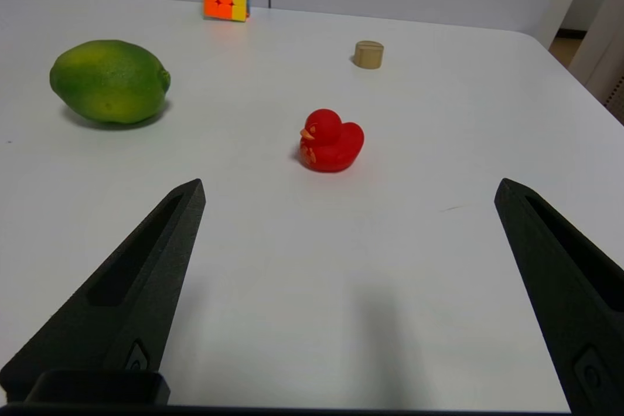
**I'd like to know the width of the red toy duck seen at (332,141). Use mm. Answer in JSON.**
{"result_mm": 44}

